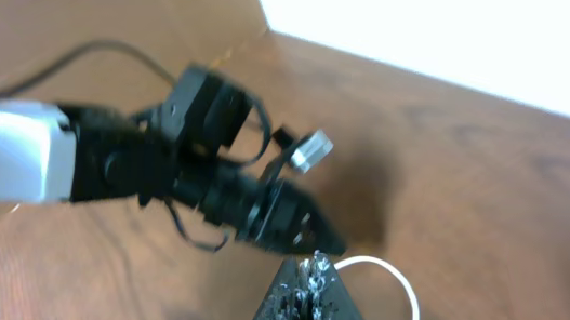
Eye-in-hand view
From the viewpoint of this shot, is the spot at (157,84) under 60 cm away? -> No
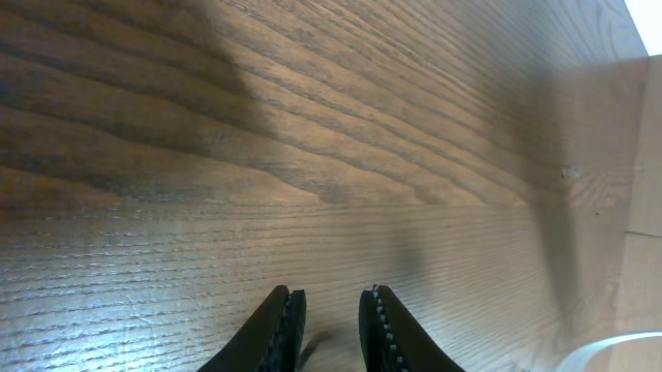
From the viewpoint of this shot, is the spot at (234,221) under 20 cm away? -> Yes
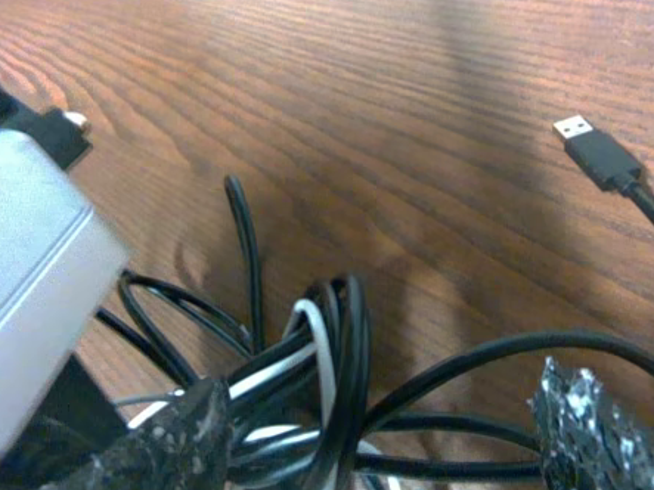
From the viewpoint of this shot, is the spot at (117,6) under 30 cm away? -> No
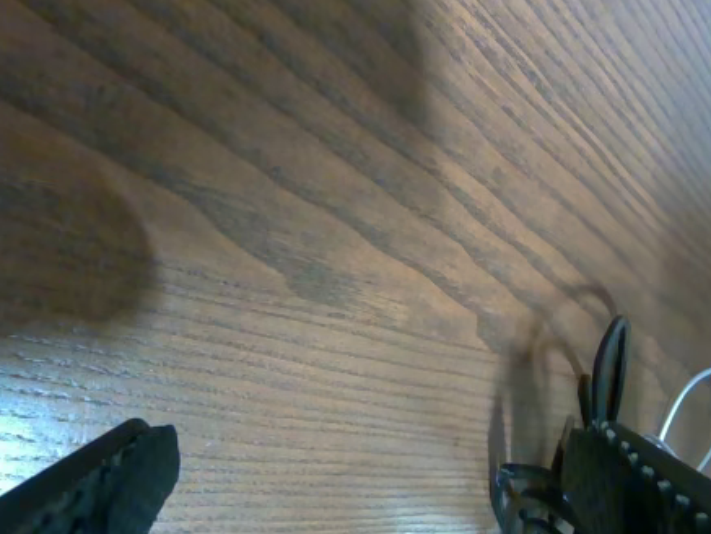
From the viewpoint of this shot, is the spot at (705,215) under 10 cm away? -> No
